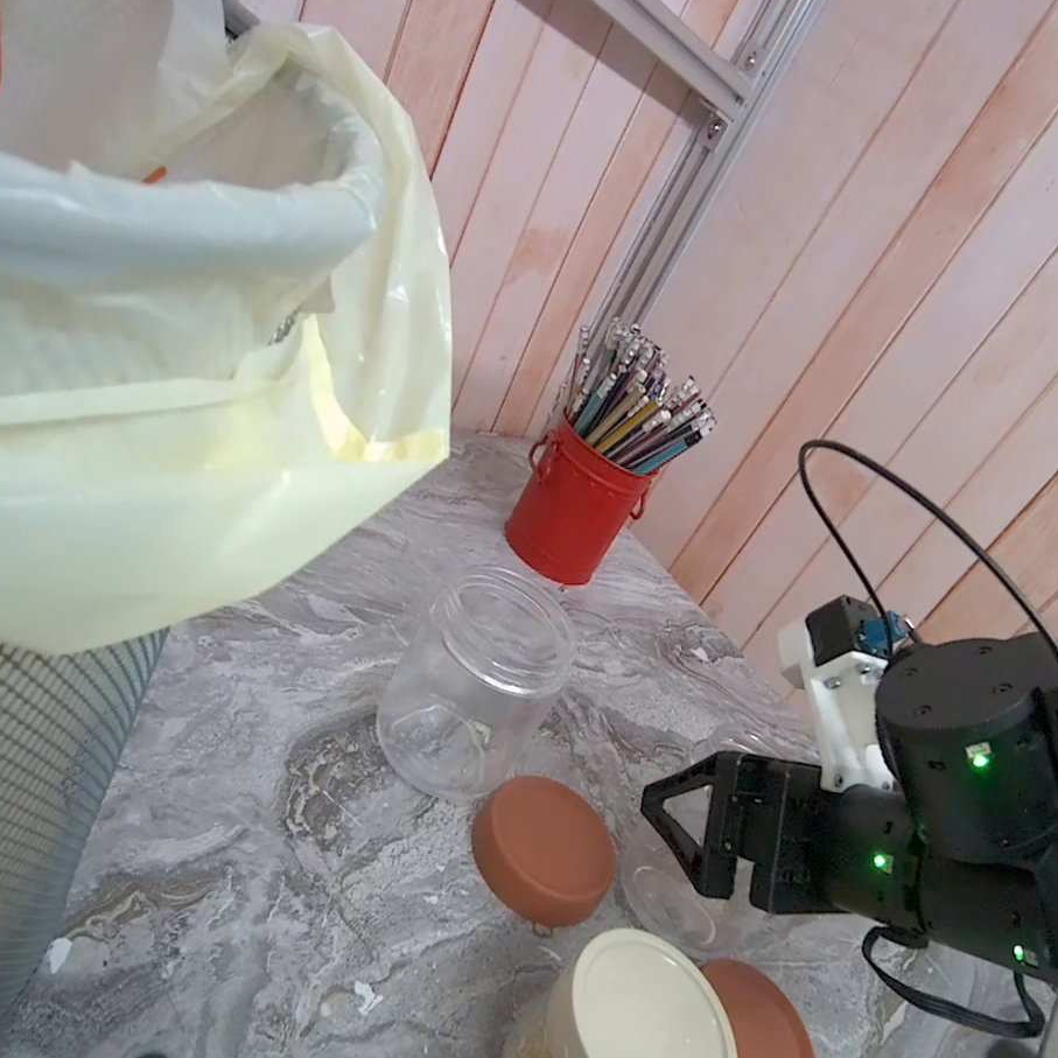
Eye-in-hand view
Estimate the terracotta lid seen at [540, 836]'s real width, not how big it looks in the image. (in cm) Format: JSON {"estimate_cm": 7.9}
